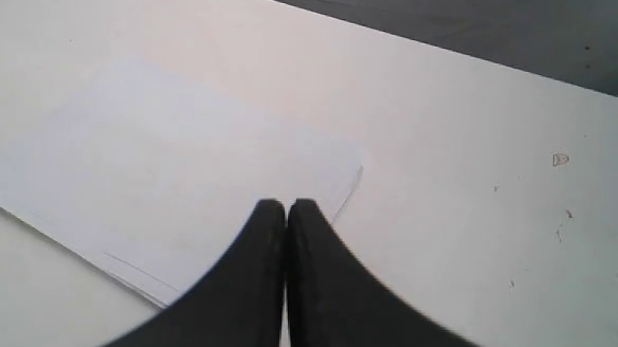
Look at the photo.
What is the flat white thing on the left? It looks like a thin stack of white paper or a folded white sheet.
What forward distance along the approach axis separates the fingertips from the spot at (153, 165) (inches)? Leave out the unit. 14
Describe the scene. A flat white rectangular item, like a stack of paper or a folded sheet, lies on a pale surface with a few small dark marks on the right. The dark gripper fingers point in from the bottom, and a grey area is visible beyond the surface's edge at the top right.
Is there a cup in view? No, there is no cup in view.
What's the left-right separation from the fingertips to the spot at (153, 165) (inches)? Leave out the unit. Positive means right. -5
